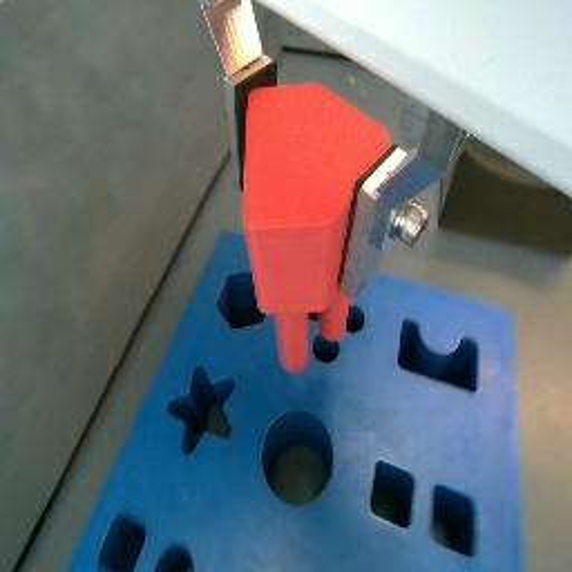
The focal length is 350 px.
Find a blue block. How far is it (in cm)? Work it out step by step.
Pixel: (412, 423)
Edge pixels: (144, 403), (515, 403)
Apparent size = 515 - 144 = 371 px
Physical size ~ 23.6 cm
Depth = focal length * physical size / apparent size = 350 * 23.6 / 371 = 22.3 cm
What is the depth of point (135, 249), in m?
0.327
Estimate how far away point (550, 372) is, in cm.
27.3
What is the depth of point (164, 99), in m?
0.369
